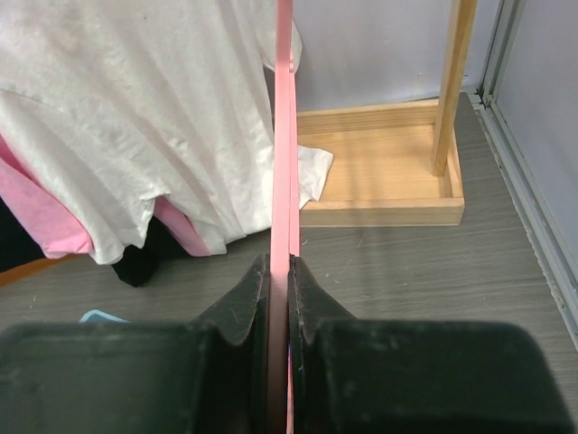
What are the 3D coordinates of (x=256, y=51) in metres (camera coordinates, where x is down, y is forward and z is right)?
(-0.267, 0.559, -0.045)

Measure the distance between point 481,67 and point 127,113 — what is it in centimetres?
66.6

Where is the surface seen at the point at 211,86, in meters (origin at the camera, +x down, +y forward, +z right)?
(-0.179, 0.470, -0.096)

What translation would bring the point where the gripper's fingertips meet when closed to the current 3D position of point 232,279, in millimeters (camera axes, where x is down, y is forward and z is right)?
(79, 438, -83)

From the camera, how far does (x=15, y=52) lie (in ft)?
0.953

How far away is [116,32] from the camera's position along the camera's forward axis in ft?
1.150

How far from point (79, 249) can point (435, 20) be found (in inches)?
26.25

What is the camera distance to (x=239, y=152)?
0.537 meters

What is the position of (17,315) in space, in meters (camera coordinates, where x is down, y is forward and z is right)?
(0.176, 0.656, -0.499)

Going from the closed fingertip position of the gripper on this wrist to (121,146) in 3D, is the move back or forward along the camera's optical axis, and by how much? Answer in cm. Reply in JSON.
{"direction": "forward", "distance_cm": 22.4}

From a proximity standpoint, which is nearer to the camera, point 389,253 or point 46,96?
point 46,96

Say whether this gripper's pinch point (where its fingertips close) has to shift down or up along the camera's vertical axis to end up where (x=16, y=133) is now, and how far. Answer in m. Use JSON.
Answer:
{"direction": "up", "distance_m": 0.094}

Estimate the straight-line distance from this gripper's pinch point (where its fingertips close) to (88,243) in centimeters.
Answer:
30.5

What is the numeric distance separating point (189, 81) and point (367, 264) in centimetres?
36.1

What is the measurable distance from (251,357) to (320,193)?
0.571 m

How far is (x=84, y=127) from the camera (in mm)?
344

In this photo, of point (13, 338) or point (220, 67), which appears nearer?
point (13, 338)

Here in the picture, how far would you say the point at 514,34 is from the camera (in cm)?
60.8

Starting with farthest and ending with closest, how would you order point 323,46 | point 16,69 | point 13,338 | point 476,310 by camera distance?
point 323,46 → point 476,310 → point 16,69 → point 13,338

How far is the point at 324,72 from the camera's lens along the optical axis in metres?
0.709

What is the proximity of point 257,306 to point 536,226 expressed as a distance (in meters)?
0.576

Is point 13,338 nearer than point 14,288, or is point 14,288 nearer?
point 13,338

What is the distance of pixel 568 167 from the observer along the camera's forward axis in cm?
50.8

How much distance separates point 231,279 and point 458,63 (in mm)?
442

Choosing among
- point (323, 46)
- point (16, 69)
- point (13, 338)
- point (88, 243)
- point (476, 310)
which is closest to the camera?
point (13, 338)

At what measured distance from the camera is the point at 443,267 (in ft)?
1.689

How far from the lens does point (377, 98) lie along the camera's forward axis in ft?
2.482
